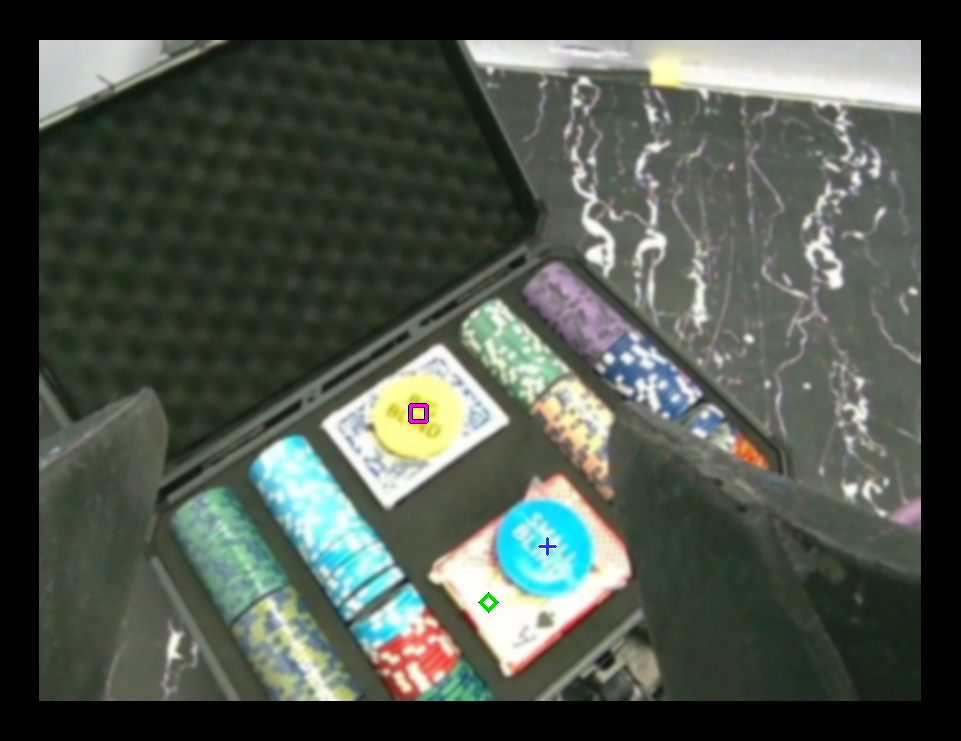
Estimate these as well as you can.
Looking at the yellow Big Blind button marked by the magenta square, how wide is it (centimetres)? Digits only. 5.2
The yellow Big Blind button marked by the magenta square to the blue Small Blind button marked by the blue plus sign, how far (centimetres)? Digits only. 10.0
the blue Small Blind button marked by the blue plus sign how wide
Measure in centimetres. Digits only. 5.0
